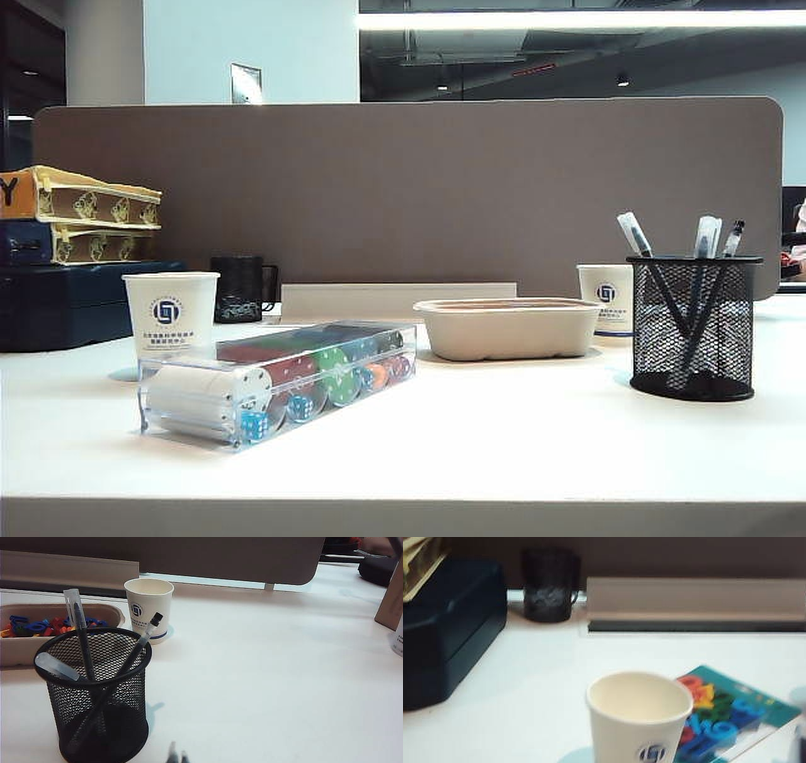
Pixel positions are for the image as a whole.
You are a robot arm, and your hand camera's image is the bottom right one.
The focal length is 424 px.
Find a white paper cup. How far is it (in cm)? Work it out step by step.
Location: (638, 739)
Endpoints: (592, 739), (679, 739)
Apparent span = 679 - 592 = 87 px
True span ≈ 6.0 cm
Depth = focal length * true span / apparent span = 424 * 6.0 / 87 = 29.2 cm
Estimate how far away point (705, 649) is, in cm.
58.0
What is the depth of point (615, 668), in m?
0.521
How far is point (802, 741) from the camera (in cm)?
33.4
